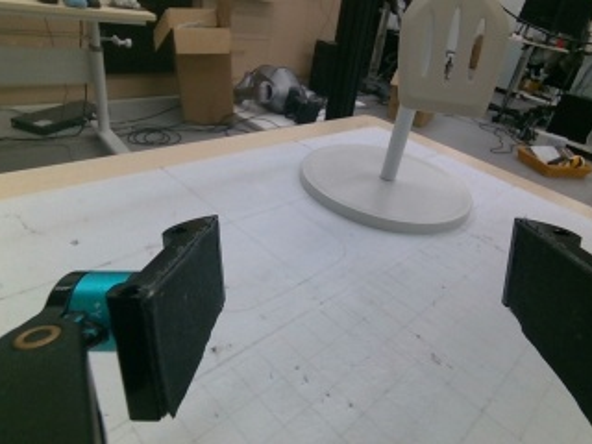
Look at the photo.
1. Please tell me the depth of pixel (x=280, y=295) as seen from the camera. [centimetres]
approximately 30.3 centimetres
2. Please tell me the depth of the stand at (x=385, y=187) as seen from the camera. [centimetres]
approximately 46.1 centimetres
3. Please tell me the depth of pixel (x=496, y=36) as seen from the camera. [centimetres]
approximately 34.5 centimetres
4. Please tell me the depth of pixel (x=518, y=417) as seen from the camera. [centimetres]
approximately 23.5 centimetres
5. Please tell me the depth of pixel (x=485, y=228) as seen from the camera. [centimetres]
approximately 43.3 centimetres
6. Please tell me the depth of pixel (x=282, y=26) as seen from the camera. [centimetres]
approximately 311.5 centimetres
